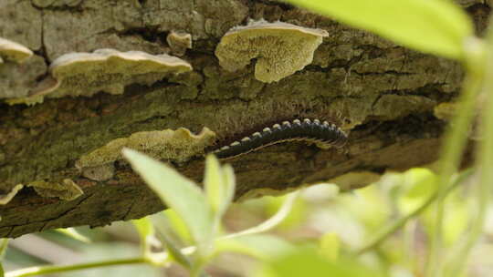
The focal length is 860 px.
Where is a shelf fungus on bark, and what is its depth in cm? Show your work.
Position in the image: (103, 73)
Edge pixels: (8, 102), (189, 64)
Size in pixels = sqrt((189 - 8)^2 + (102 - 64)^2) = 185 px
Actual size ≈ 5.6 cm
Depth = focal length * actual size / size in pixels = 860 * 5.6 / 185 = 26.0 cm
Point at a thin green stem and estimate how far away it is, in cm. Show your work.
Position in the image: (407, 217)
Edge pixels: (355, 255), (472, 170)
Size in pixels = sqrt((472 - 355)^2 + (255 - 170)^2) = 145 px
Actual size ≈ 5.7 cm
Depth = focal length * actual size / size in pixels = 860 * 5.7 / 145 = 33.8 cm
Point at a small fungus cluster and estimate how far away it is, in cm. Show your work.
Position in the image: (149, 146)
Edge pixels: (76, 164), (215, 135)
Size in pixels = sqrt((215 - 76)^2 + (164 - 135)^2) = 142 px
Actual size ≈ 4.8 cm
Depth = focal length * actual size / size in pixels = 860 * 4.8 / 142 = 29.1 cm
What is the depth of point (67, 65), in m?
0.251
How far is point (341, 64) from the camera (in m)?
0.316
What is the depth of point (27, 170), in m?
0.272
